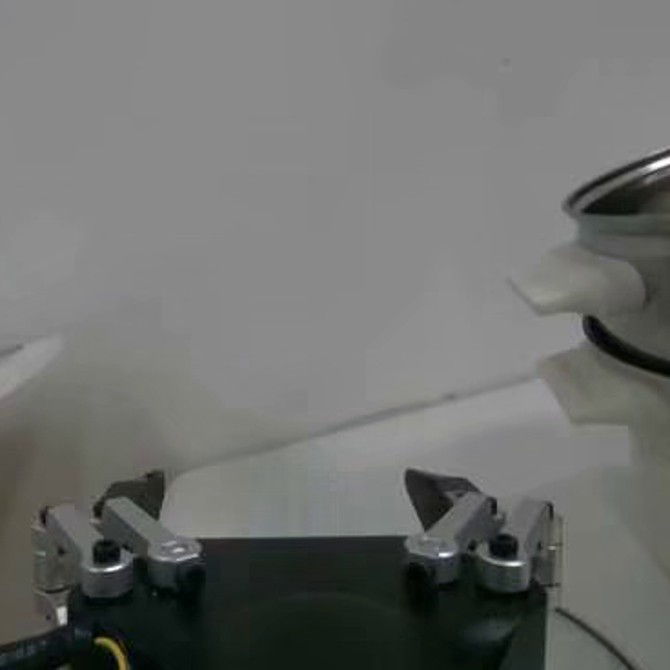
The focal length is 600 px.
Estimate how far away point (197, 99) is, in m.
0.62
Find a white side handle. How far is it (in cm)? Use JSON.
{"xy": [579, 283], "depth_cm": 28.0}
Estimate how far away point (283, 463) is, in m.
0.66
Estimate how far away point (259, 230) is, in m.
0.65
